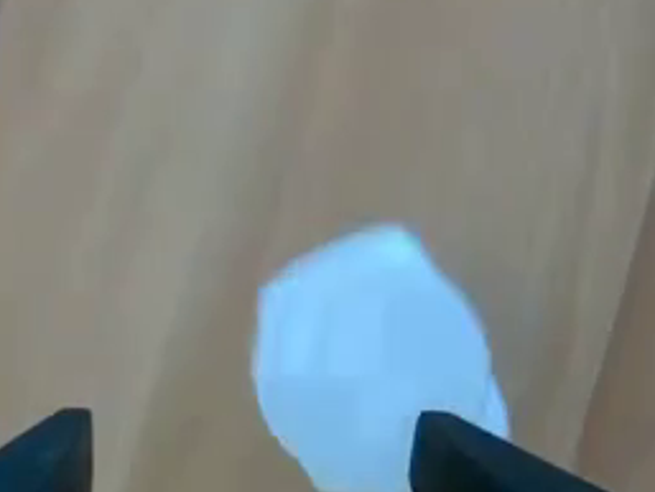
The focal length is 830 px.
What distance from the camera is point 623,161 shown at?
217 millimetres

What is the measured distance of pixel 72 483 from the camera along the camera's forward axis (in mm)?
85

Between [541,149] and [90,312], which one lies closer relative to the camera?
[541,149]

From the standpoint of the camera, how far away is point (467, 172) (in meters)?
0.224

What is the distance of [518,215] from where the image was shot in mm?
219

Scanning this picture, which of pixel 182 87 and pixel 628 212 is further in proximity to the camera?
pixel 182 87

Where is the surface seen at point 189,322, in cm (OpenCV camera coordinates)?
(-4.0, 2.2, 23.7)

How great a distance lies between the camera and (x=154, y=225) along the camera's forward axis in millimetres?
243

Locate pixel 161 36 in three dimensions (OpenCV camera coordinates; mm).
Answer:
(-51, -63, 251)

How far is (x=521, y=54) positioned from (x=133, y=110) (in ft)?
0.361

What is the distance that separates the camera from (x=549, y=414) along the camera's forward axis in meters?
0.213

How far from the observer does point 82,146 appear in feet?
0.823

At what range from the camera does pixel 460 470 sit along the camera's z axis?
92mm

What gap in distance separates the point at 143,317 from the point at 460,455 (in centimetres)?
16.2

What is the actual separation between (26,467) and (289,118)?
171 millimetres

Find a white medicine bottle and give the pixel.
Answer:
[373, 363]

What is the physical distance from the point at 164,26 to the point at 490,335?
13.2cm
